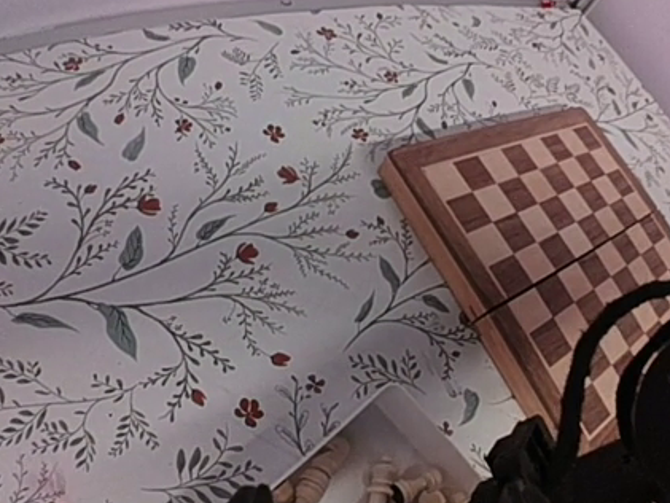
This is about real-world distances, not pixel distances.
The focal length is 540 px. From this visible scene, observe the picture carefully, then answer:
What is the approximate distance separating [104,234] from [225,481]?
0.169 metres

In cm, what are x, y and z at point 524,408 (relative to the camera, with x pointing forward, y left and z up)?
(36.5, -13.5, -11.5)

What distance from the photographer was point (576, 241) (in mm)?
434

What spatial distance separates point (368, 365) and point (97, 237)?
193 mm

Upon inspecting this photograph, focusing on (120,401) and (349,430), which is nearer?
(120,401)

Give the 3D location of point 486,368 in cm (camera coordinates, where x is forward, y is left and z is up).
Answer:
(37.6, -10.8, -8.5)

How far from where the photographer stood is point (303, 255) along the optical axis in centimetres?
37.1

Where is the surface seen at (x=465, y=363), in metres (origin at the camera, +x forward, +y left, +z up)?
(0.372, -0.092, -0.080)

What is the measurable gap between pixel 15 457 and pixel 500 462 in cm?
25.0

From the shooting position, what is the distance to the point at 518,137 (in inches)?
18.67

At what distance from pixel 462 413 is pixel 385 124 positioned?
247 mm

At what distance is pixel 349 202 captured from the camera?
15.95 inches

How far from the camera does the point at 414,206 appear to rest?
40.3 cm

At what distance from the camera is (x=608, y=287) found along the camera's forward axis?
0.422m

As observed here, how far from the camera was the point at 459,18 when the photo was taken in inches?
23.21

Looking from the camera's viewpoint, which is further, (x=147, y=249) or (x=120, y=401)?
(x=147, y=249)

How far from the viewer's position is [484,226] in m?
0.404

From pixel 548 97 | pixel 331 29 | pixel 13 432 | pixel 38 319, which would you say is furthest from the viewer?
pixel 548 97

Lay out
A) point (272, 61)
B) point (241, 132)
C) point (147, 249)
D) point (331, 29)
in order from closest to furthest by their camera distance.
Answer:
1. point (147, 249)
2. point (241, 132)
3. point (272, 61)
4. point (331, 29)

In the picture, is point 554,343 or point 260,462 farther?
point 554,343

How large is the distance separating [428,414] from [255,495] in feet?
0.828

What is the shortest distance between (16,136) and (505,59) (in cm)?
50.7

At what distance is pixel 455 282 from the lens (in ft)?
1.272
